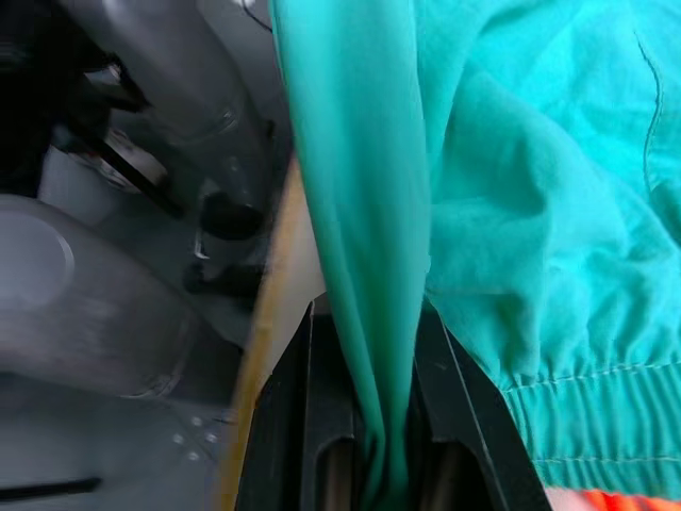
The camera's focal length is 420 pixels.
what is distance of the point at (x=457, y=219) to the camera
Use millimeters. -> 99 millimeters.
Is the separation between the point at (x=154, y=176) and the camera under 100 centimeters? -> Yes.
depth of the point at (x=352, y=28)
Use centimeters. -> 6.8 centimeters.
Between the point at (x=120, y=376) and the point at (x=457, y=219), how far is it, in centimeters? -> 29.2 centimeters.
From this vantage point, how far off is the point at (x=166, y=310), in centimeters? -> 32.3 centimeters.
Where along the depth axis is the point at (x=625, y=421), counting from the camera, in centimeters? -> 9.3 centimeters.
